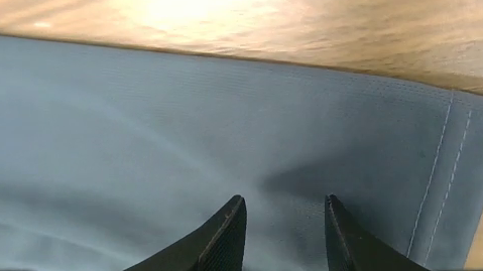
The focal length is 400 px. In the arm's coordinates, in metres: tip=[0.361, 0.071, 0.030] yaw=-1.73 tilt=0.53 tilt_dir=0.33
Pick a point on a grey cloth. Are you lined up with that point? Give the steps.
Grey cloth: pixel (109, 149)
Going straight down, the gripper lands at: (293, 187)
Offset right in the image ≈ -0.088 m
Offset up in the image ≈ 0.007 m
Image right, in the arm's axes = (cos(yaw), sin(yaw)) = (cos(-1.73), sin(-1.73)) = (-0.159, -0.987)
Image up, in the arm's axes = (-sin(yaw), cos(yaw)) = (0.987, -0.159)
Move = offset right * image right + offset up * image up = -0.088 * (-0.159, -0.987) + 0.007 * (0.987, -0.159) = (0.021, 0.086) m
Goal = tip + move = (0.361, 0.071) + (0.021, 0.086) = (0.382, 0.157) m
Length of the move = sqrt(0.021^2 + 0.086^2) = 0.089 m
Lined up (within 0.02 m)? 0.089 >= 0.02, so no
